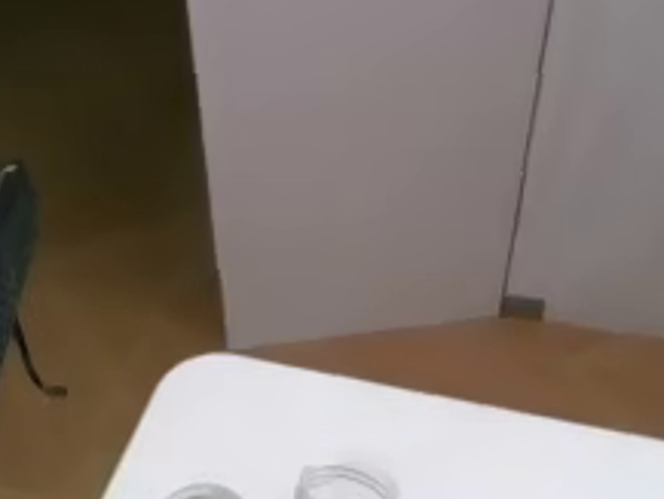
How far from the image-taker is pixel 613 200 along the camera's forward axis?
1258 millimetres

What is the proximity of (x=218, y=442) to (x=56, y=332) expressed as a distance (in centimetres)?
110.1

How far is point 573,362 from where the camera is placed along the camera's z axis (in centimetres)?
136.8

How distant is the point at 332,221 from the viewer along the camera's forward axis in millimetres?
1274

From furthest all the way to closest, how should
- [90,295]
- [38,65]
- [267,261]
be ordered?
[38,65]
[90,295]
[267,261]

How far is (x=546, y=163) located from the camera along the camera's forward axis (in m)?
1.24

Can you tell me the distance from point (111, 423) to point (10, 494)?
0.16 m

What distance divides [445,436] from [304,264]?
0.88 metres

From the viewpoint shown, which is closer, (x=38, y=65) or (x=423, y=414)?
(x=423, y=414)

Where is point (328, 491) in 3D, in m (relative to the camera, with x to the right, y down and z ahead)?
(-0.001, 0.070, 0.289)

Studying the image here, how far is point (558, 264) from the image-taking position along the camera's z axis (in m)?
1.35

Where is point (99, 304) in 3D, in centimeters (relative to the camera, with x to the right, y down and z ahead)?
(-35.8, 8.4, 152.2)

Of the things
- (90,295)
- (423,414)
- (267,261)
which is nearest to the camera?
(423,414)

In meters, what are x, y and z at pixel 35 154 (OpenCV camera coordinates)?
(-0.537, -0.172, 1.779)

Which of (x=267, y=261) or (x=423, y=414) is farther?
(x=267, y=261)

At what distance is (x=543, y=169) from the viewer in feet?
4.09

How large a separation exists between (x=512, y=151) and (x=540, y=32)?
171 millimetres

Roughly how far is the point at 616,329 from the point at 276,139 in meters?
0.58

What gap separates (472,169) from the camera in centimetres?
124.0

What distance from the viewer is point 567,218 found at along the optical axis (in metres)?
1.30

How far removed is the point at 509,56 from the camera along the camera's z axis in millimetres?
1129

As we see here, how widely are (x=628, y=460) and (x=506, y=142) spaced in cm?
80.9
